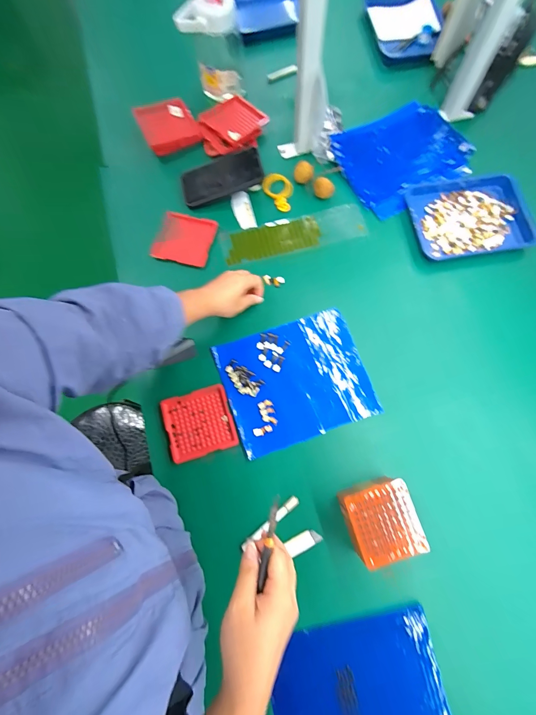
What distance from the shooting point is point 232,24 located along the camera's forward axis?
0.604 meters

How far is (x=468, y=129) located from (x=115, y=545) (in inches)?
45.72

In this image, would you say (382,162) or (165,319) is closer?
(165,319)

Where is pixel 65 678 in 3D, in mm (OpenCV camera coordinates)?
(-107, 170, 168)

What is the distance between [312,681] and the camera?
40.6 cm

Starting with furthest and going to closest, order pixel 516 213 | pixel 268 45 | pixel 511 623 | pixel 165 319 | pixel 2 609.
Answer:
pixel 268 45
pixel 516 213
pixel 511 623
pixel 165 319
pixel 2 609

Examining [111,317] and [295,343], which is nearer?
[111,317]

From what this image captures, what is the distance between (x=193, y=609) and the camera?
366mm

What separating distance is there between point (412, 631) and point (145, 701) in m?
0.385

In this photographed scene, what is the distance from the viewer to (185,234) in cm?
61.7

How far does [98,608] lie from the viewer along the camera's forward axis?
19.7cm

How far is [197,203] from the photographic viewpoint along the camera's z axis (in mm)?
625

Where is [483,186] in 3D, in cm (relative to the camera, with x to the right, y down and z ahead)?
(41.7, -32.8, 61.9)

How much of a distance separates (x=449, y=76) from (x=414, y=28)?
248mm

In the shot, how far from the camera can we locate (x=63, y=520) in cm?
21.2

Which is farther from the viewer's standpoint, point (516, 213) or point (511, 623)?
point (516, 213)

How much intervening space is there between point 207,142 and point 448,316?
586 mm

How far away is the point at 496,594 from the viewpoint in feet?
1.558

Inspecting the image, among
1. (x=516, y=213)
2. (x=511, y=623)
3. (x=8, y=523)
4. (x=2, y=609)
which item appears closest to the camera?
(x=2, y=609)

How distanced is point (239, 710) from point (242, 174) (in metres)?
0.713

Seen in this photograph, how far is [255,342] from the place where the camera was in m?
0.550

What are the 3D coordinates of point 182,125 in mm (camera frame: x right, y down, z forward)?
(-165, -453, 660)

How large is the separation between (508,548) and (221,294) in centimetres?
60.9
